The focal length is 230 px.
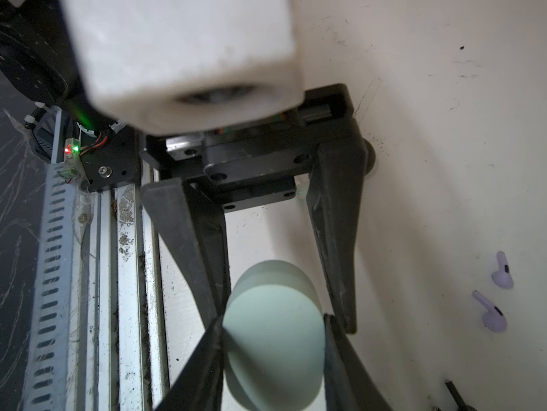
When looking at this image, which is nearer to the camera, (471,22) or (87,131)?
(87,131)

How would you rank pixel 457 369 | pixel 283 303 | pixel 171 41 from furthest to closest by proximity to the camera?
1. pixel 457 369
2. pixel 283 303
3. pixel 171 41

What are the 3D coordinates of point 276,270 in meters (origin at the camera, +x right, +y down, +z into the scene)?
(0.001, 0.024, 0.092)

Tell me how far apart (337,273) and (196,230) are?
0.066 meters

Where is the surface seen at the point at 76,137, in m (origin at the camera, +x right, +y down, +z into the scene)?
(-0.254, -0.082, 0.293)

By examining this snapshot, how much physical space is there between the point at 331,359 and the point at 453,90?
1.207 ft

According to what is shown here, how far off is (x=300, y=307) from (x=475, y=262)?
0.811ft

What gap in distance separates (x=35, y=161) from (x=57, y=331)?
204mm

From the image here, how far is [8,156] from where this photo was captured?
0.301 metres

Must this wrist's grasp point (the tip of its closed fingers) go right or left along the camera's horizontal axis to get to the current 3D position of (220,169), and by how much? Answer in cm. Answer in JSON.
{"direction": "left", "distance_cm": 2.2}

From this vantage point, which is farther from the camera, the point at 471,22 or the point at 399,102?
the point at 471,22

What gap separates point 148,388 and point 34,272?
0.569 ft

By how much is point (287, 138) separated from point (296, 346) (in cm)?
7.8

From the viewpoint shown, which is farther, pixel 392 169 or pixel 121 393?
pixel 392 169

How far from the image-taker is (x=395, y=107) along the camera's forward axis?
300 millimetres

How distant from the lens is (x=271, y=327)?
8.6cm

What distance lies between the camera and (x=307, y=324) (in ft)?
0.280

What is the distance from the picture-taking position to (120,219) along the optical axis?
26.9cm

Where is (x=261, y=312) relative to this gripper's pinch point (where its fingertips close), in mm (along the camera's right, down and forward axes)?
(-3, -12, -11)

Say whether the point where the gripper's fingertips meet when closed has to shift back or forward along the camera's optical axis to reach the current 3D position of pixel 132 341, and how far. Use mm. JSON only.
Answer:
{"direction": "forward", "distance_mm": 133}

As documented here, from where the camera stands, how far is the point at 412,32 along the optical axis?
34.2cm

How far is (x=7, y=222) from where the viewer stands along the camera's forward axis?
27.1 cm

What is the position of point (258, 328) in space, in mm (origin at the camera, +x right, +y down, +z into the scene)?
(-6, 42, 86)

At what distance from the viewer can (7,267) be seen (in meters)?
0.255

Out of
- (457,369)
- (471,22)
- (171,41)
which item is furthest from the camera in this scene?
(471,22)

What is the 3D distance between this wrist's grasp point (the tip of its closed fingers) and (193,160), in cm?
8.5

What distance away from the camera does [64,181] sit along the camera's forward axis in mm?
283
